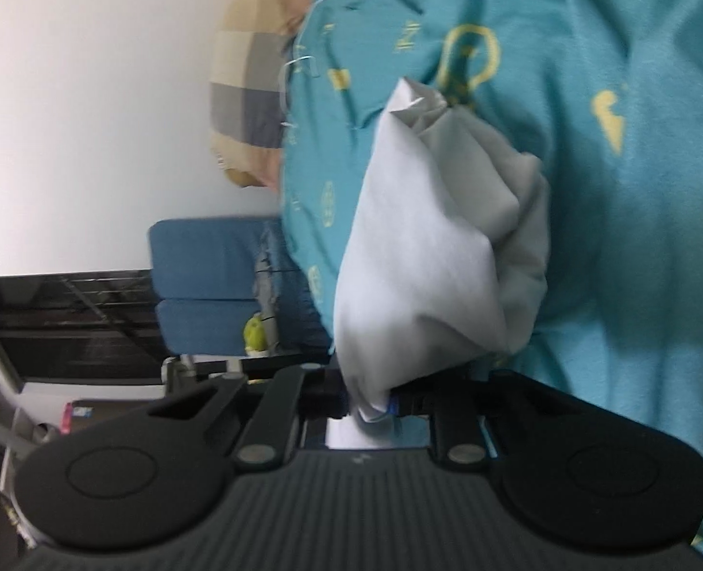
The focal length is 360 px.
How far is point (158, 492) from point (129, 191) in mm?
1540

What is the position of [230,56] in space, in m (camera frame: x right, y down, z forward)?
(-0.378, -0.692, 0.893)

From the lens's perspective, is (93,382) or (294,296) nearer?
(294,296)

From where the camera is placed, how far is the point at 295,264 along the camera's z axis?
3.884ft

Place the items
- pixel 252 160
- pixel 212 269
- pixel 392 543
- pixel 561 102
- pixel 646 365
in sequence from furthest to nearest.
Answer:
pixel 212 269 → pixel 252 160 → pixel 561 102 → pixel 646 365 → pixel 392 543

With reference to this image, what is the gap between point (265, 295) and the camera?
1220 mm

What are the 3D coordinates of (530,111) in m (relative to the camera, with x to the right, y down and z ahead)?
(0.101, -0.097, 0.168)

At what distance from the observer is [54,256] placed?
1.259 metres

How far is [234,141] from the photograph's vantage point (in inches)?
40.96

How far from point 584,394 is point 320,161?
576mm

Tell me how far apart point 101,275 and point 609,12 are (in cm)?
193.6

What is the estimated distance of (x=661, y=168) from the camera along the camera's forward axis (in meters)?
0.098

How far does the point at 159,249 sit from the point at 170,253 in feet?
0.181

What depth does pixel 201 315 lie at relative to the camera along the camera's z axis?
5.071ft

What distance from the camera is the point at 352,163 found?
0.453 m

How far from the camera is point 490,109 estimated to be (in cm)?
20.1

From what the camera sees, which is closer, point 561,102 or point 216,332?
point 561,102

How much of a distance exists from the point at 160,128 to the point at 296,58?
0.697m

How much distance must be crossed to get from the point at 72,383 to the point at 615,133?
2.686 m

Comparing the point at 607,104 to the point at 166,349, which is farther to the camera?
the point at 166,349

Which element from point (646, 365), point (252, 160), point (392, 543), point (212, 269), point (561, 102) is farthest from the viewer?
point (212, 269)

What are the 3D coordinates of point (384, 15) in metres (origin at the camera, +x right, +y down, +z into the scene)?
(0.039, -0.331, 0.350)

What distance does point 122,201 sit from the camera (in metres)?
1.251
